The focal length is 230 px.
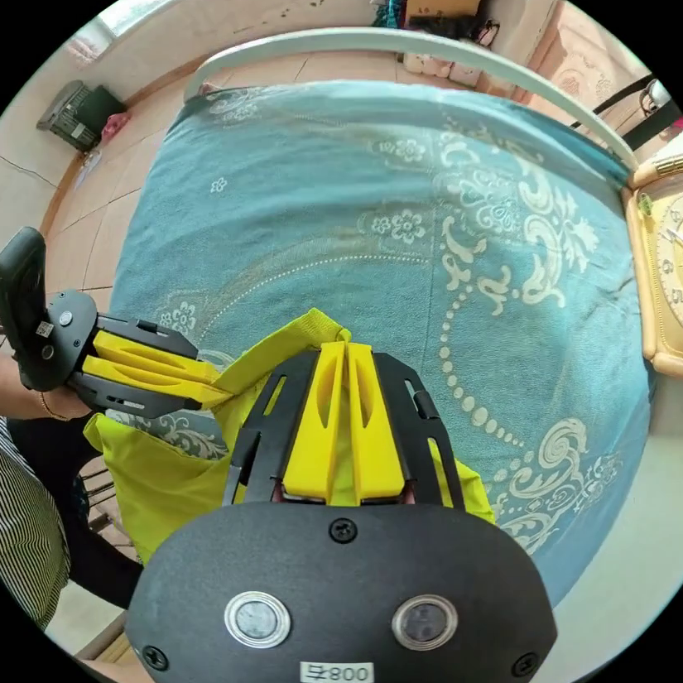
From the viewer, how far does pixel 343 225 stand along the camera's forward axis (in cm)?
27.8

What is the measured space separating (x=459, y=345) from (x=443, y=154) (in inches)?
11.41

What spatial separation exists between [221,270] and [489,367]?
379 mm

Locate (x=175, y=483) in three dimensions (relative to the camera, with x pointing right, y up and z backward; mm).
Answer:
(-246, -207, -251)

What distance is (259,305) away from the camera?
28.1cm

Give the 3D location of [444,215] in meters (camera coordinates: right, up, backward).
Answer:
(0.138, 0.171, -0.271)

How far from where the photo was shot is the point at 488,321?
0.27m

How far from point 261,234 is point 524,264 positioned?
0.37 meters

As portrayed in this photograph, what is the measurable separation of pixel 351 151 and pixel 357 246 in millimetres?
159

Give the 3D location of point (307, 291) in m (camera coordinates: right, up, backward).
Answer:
(-0.042, 0.061, -0.279)

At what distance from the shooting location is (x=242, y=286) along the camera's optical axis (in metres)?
0.28

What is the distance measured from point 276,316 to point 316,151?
25.4 centimetres

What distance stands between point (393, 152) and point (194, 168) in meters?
0.32

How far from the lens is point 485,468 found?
0.26m

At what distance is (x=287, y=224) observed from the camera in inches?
11.00

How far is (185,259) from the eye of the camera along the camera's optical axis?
28.3 cm

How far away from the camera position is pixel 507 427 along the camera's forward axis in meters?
0.26

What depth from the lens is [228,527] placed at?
1.62 inches
